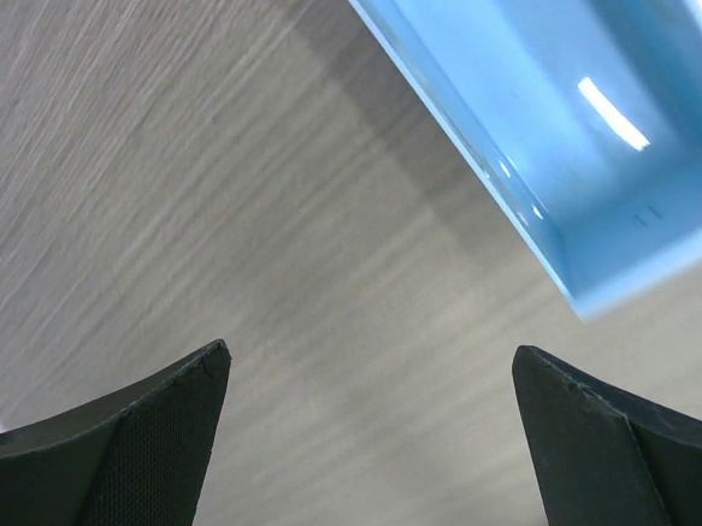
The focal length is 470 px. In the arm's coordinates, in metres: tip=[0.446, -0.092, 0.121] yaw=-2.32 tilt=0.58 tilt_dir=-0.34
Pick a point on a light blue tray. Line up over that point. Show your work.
Light blue tray: pixel (608, 119)
Spot straight below the gripper: (429, 259)
Offset right in the picture ≈ 0.076 m
Offset up in the picture ≈ 0.069 m
Picture right, in the arm's axes = (cos(yaw), sin(yaw)) = (cos(-2.32), sin(-2.32)) = (-0.681, -0.732)
Picture up, in the arm's axes = (-sin(yaw), cos(yaw)) = (0.732, -0.681)
Move = offset right · picture right + offset up · picture up = 0.076 · (-0.681, -0.732) + 0.069 · (0.732, -0.681) = (-0.001, -0.103) m
Goal = tip + move = (0.446, -0.092) + (-0.001, -0.103) = (0.445, -0.195) m
Length of the move = √((-0.001)² + (-0.103)²) = 0.103 m
Lined up before the move (within 0.02 m)? 0.103 ≥ 0.02, so no
